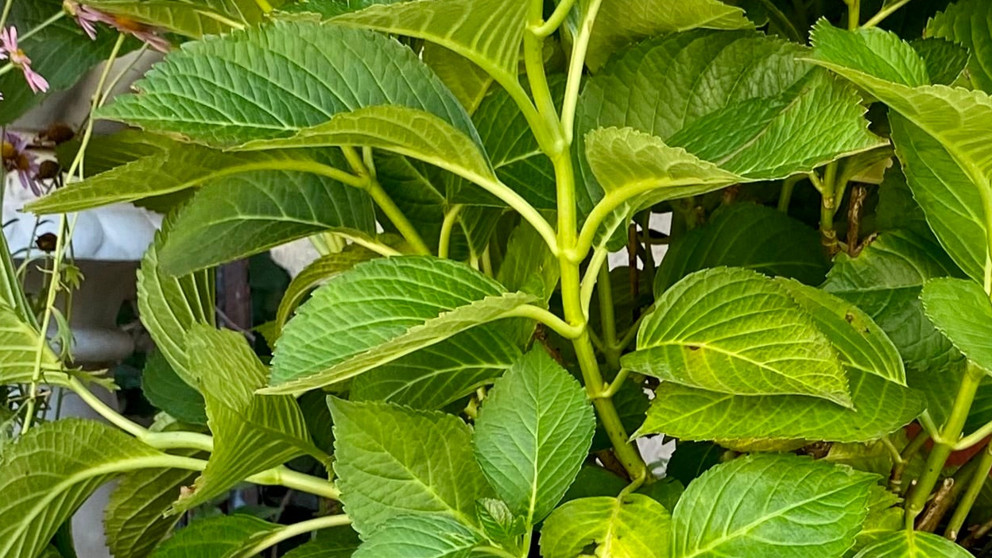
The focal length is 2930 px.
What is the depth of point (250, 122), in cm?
107.4
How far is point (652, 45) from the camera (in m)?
1.167
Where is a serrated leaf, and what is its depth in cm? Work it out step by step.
Pixel: (289, 86)
Edge pixels: (114, 106), (441, 86)
Apparent size = √((441 − 114)² + (106 − 86)²) = 328 px
Real size ≈ 12.1 cm
Depth = focal length × real size / apparent size = 2930 × 12.1 / 328 = 108.1 cm
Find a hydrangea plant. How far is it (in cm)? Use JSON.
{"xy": [751, 81], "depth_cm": 116.6}
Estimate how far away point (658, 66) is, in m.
1.169
